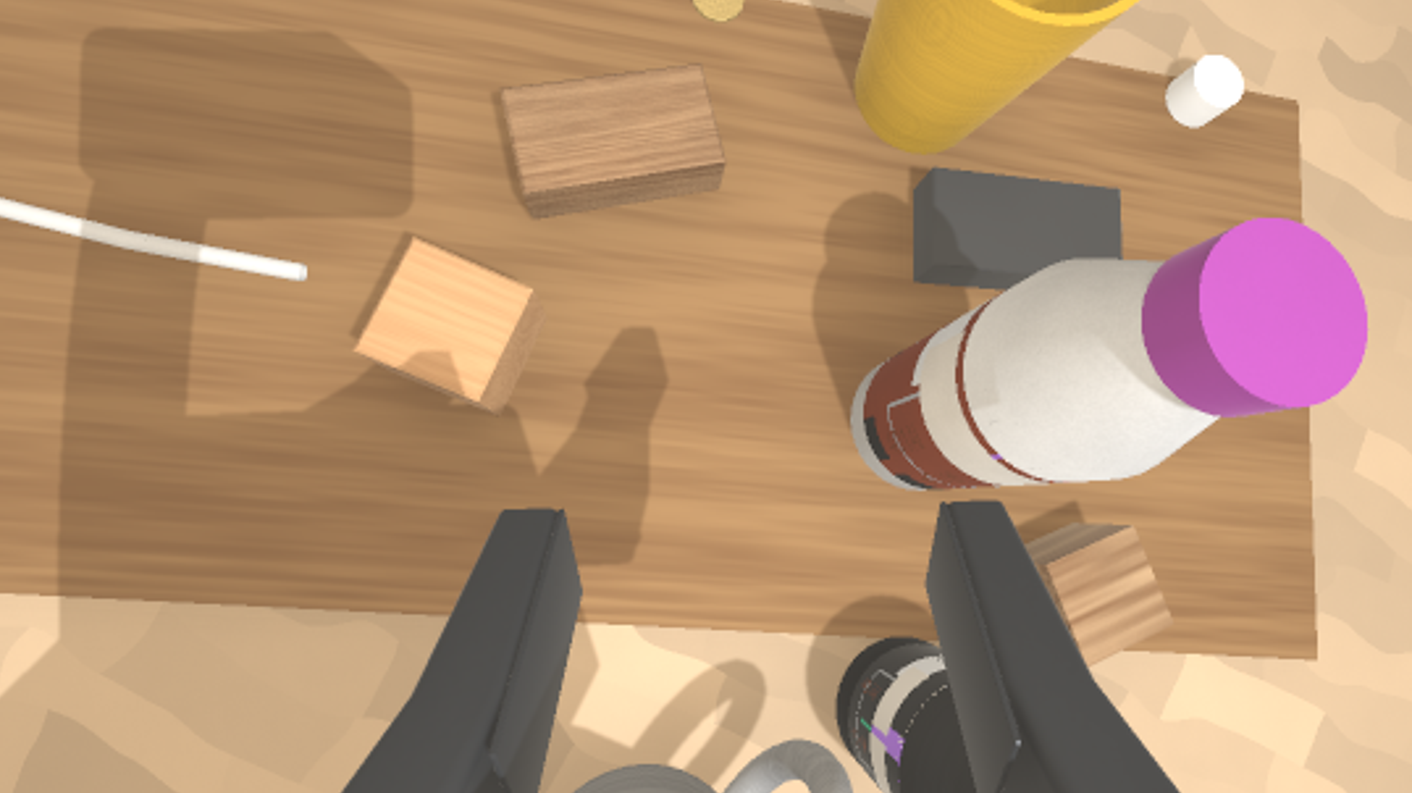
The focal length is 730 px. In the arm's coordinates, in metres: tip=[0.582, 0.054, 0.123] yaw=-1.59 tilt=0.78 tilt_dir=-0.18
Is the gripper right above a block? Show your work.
Block: at (452, 326)
Spot straight below the gripper: (680, 521)
Error right in the picture ≈ -0.064 m
Error up in the picture ≈ 0.056 m
Picture right, in the arm's axes = (cos(yaw), sin(yaw)) = (cos(-1.59), sin(-1.59)) = (-0.019, -1.000)
Picture up, in the arm's axes = (-sin(yaw), cos(yaw)) = (1.000, -0.019)
Move = error right × picture right + error up × picture up = -0.064 × (-0.019, -1.000) + 0.056 × (1.000, -0.019) = (0.057, 0.063) m
Goal = tip + move = (0.582, 0.054) + (0.057, 0.063) = (0.639, 0.117) m
Distance to move = √(0.057² + 0.063²) = 0.085 m
Lined up (within 0.02 m)? 0.085 ≥ 0.02, so no
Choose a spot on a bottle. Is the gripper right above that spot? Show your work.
Bottle: at (1116, 363)
Spot straight below the gripper: (680, 521)
Error right in the picture ≈ 0.069 m
Error up in the picture ≈ 0.029 m
Picture right, in the arm's axes = (cos(yaw), sin(yaw)) = (cos(-1.59), sin(-1.59)) = (-0.019, -1.000)
Picture up, in the arm's axes = (-sin(yaw), cos(yaw)) = (1.000, -0.019)
Move = error right × picture right + error up × picture up = 0.069 × (-0.019, -1.000) + 0.029 × (1.000, -0.019) = (0.028, -0.070) m
Goal = tip + move = (0.582, 0.054) + (0.028, -0.070) = (0.610, -0.016) m
Distance to move = √(0.028² + (-0.070)²) = 0.075 m
Lined up (within 0.02 m)? 0.075 ≥ 0.02, so no
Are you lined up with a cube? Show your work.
Cube: at (1100, 586)
Spot straight below the gripper: (680, 521)
Error right in the picture ≈ 0.129 m
Error up in the picture ≈ -0.023 m
Picture right, in the arm's axes = (cos(yaw), sin(yaw)) = (cos(-1.59), sin(-1.59)) = (-0.019, -1.000)
Picture up, in the arm's axes = (-sin(yaw), cos(yaw)) = (1.000, -0.019)
Move = error right × picture right + error up × picture up = 0.129 × (-0.019, -1.000) + (-0.023) × (1.000, -0.019) = (-0.025, -0.129) m
Goal = tip + move = (0.582, 0.054) + (-0.025, -0.129) = (0.557, -0.075) m
Distance to move = √((-0.025)² + (-0.129)²) = 0.131 m
Lined up (within 0.02 m)? 0.131 ≥ 0.02, so no
